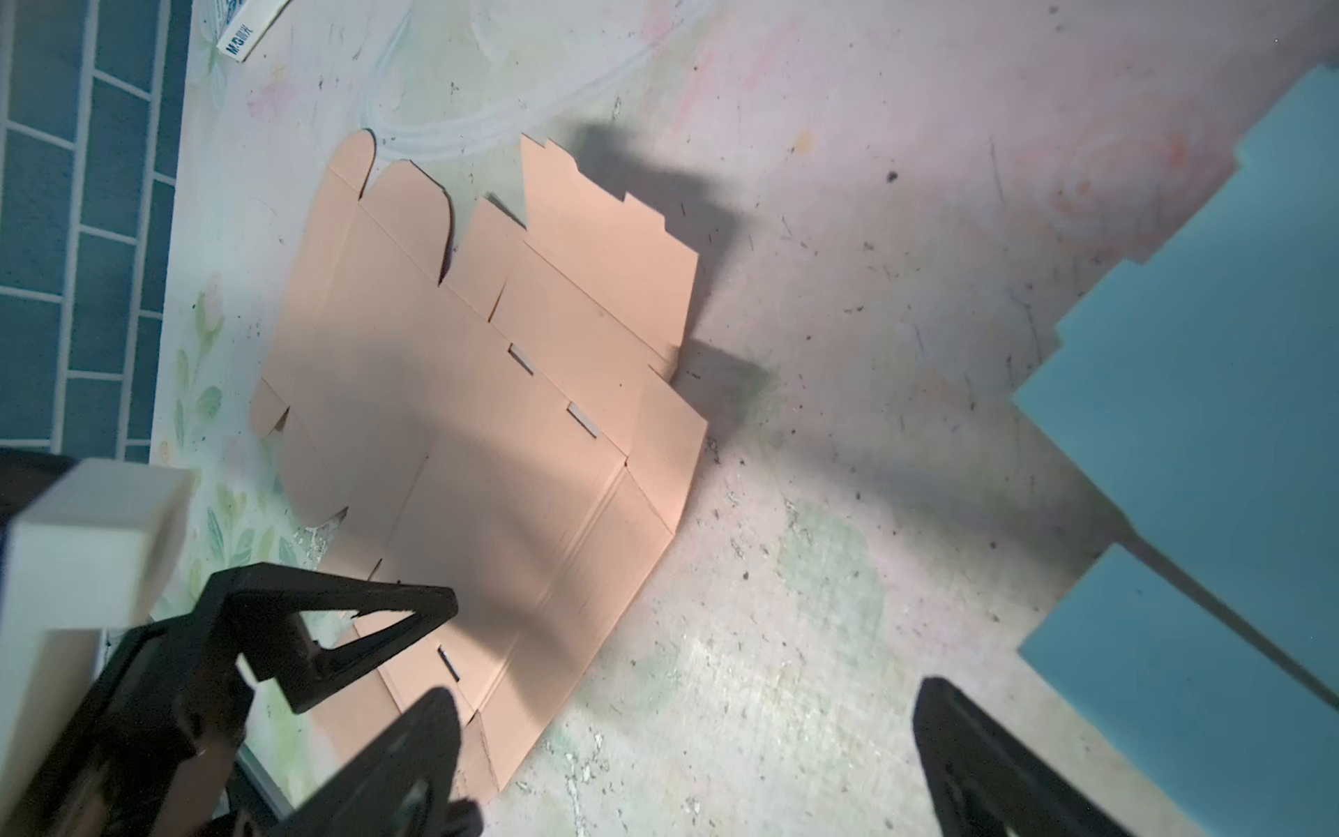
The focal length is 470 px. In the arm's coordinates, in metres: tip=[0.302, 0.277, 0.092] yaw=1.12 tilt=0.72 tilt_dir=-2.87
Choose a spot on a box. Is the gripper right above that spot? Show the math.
Box: at (481, 413)
Where the gripper would land: (790, 604)
Offset right in the picture ≈ -0.153 m
Offset up in the picture ≈ 0.069 m
Picture right, in the arm's axes = (cos(yaw), sin(yaw)) = (cos(1.12), sin(1.12)) = (0.436, 0.900)
Picture up, in the arm's axes = (-sin(yaw), cos(yaw)) = (-0.900, 0.436)
Move = offset right × picture right + offset up × picture up = -0.153 × (0.436, 0.900) + 0.069 × (-0.900, 0.436) = (-0.129, -0.108) m
New position = tip + move = (0.302, 0.277) + (-0.129, -0.108) = (0.173, 0.169) m
Length of the move = √((-0.129)² + (-0.108)²) = 0.168 m
Lined up (within 0.02 m)? 0.168 ≥ 0.02, so no
